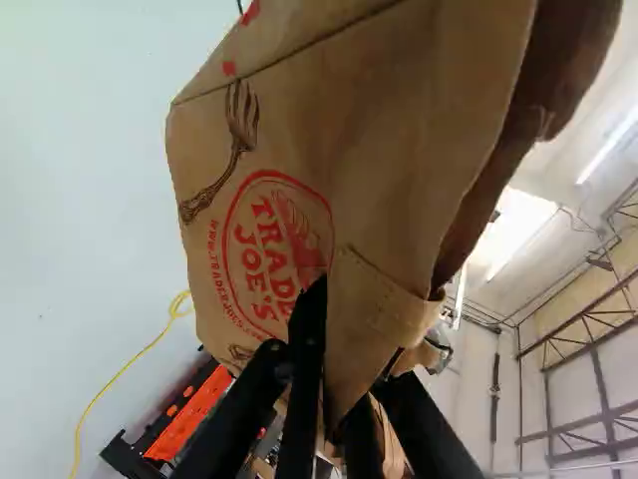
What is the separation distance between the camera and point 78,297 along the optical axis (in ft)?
2.42

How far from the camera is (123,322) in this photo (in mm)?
917

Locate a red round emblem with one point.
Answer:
(239, 268)

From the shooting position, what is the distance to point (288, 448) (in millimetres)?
82

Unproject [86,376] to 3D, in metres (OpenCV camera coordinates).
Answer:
(-0.910, 0.482, 0.867)

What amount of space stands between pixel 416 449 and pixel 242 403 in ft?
0.23

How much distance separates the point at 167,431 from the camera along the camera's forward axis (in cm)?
126.4

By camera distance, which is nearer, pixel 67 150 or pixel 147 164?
pixel 67 150

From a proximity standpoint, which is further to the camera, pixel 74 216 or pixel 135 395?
pixel 135 395

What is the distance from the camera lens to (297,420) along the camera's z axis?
9.1cm

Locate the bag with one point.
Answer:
(369, 109)

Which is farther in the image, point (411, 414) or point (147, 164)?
point (147, 164)

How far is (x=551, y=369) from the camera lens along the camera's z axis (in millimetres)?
4523

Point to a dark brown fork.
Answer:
(239, 115)

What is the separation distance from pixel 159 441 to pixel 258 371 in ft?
5.66

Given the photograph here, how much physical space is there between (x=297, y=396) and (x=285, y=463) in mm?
24

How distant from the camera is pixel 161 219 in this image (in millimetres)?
885

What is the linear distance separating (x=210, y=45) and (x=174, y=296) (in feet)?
3.31

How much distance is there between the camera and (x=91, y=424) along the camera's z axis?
3.177 ft

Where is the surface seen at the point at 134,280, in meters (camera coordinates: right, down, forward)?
(-0.727, 0.120, 0.887)
